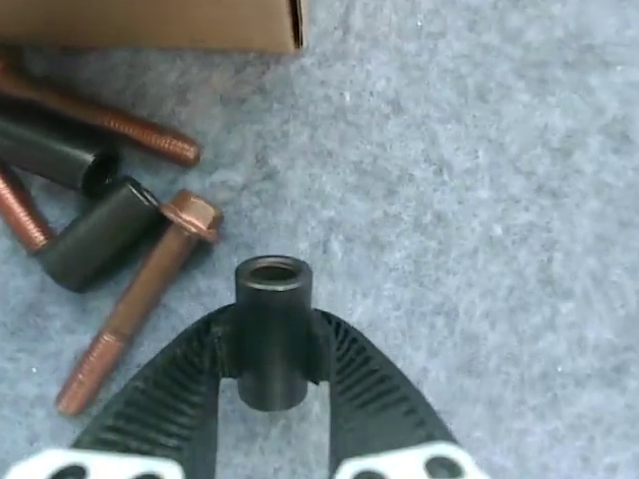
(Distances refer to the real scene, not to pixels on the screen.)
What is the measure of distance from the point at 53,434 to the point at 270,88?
128mm

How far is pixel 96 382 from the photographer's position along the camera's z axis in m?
0.138

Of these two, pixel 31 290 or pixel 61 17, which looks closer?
pixel 61 17

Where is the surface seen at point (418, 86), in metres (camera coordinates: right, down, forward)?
(0.031, -0.048, 0.145)

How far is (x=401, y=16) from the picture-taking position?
0.145 metres

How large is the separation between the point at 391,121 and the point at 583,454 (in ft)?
0.378

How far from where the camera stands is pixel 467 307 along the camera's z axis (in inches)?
5.54

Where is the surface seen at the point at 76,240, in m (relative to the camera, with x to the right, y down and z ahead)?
(-0.068, 0.000, 0.131)

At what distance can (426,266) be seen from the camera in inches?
5.62

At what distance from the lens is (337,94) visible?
14.6cm

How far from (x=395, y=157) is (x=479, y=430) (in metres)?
0.087

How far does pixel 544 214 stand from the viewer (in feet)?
0.461

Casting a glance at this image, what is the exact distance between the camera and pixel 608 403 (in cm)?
13.5

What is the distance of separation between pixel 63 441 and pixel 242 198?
94mm

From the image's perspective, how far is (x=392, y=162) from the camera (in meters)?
0.146

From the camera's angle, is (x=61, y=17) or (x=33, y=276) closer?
(x=61, y=17)

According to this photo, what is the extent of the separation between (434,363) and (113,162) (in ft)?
0.387

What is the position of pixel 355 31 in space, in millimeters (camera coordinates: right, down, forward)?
(11, -66, 146)

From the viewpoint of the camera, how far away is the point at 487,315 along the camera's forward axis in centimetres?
14.0

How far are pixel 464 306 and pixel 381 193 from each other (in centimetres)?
4.4
